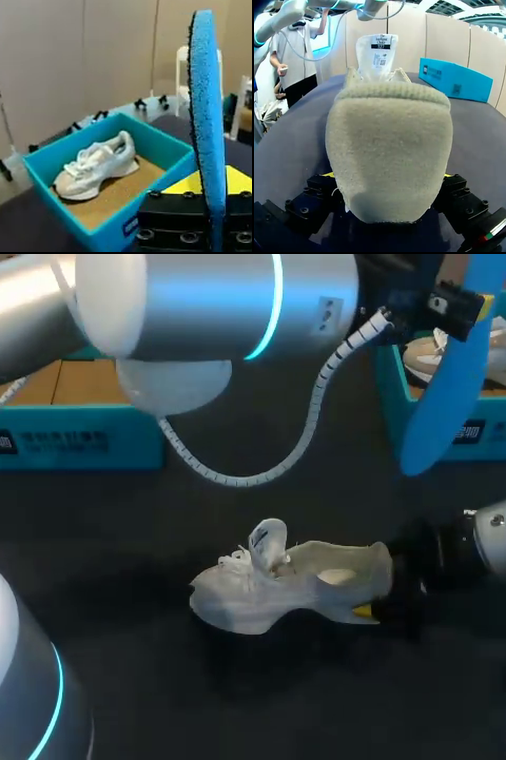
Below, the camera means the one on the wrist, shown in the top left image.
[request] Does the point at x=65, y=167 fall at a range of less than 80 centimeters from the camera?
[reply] yes
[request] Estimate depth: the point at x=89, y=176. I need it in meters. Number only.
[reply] 0.657
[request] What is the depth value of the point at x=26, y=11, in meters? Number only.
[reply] 1.448
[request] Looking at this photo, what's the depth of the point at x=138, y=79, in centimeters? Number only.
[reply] 248.4
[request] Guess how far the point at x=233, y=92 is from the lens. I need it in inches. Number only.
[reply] 94.1
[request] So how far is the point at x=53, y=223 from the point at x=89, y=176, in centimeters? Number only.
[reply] 17.5
